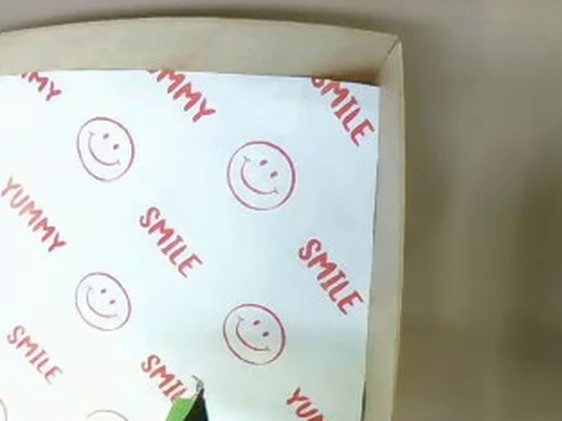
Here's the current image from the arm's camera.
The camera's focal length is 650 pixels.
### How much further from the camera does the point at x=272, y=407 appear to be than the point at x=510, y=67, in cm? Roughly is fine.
3 centimetres

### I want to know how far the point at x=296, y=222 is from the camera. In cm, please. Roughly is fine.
16 centimetres

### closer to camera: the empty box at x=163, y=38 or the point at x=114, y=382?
the empty box at x=163, y=38

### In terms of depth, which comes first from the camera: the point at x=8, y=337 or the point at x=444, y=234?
the point at x=444, y=234

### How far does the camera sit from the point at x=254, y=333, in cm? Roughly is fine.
17 centimetres

